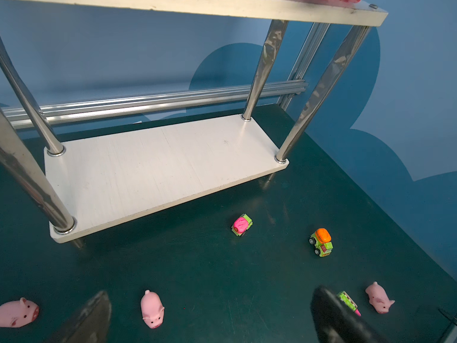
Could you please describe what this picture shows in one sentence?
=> A white shelf unit with shiny metal posts stands on a dark green surface against a blue wall, with small pink toy pigs and colourful toy vehicles scattered in front of it.
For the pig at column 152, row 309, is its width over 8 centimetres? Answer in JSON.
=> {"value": false}
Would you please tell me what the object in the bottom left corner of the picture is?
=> It is a pink toy pig.
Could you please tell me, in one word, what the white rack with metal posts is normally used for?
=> Storage
